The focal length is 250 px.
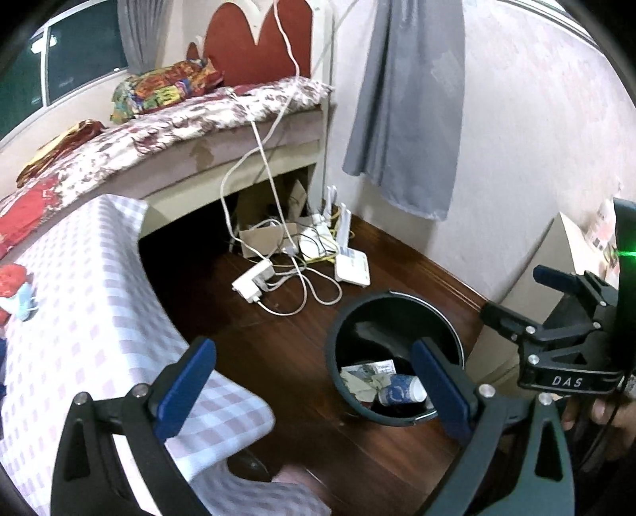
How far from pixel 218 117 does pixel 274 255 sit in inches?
19.19

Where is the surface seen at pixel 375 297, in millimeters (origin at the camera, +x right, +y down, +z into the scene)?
(117, 48, 428)

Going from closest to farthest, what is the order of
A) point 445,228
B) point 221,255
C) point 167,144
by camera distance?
point 167,144
point 445,228
point 221,255

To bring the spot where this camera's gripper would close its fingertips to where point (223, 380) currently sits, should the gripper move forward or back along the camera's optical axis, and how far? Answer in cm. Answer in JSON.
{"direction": "forward", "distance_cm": 8.7}

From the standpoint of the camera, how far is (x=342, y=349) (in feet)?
1.671

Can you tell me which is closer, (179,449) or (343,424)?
(179,449)

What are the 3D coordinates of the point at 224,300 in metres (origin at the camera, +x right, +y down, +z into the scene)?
(-0.260, 0.089, 0.701)

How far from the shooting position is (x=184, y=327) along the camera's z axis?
62.3 cm

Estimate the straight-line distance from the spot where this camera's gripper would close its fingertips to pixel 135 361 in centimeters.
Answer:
13.2

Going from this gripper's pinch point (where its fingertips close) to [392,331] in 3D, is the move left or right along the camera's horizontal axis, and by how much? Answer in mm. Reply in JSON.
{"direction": "right", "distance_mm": 178}

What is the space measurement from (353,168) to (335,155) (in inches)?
11.21

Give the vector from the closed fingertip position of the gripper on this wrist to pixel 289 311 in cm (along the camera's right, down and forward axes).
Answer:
(-5.9, 8.1, 55.5)

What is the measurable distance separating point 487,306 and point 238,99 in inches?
26.64

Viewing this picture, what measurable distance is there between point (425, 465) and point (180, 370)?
60.2 cm

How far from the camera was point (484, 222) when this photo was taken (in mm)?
537

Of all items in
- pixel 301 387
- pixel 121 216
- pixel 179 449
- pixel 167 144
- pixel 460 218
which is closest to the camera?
pixel 179 449

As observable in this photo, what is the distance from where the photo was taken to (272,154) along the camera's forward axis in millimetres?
665

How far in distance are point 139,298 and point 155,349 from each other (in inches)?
3.23

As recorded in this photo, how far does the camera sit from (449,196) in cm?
45.2

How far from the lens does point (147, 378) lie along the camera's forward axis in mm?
131

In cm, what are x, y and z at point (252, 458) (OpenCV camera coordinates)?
(-10.6, 34.1, 33.8)

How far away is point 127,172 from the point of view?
38.2 centimetres

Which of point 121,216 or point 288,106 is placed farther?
point 288,106

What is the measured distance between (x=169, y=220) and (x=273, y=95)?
0.438 meters

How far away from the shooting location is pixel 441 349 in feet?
1.319

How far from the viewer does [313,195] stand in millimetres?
949
